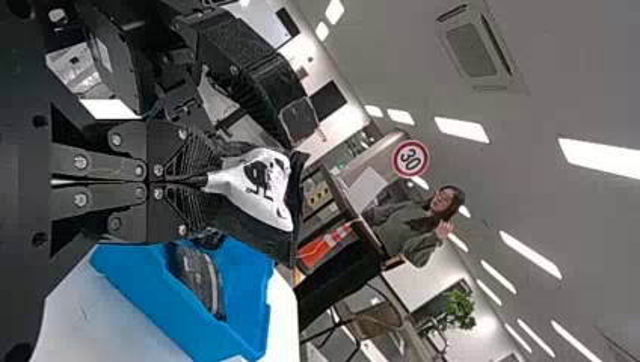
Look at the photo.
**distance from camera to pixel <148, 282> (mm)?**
339 mm

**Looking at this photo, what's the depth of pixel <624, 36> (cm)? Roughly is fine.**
178 cm

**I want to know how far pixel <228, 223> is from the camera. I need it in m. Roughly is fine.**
0.17 m

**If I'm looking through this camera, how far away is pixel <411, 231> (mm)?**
2426 mm

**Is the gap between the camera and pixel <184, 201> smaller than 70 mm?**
No

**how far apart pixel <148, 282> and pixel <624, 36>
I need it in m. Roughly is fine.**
2.49 m

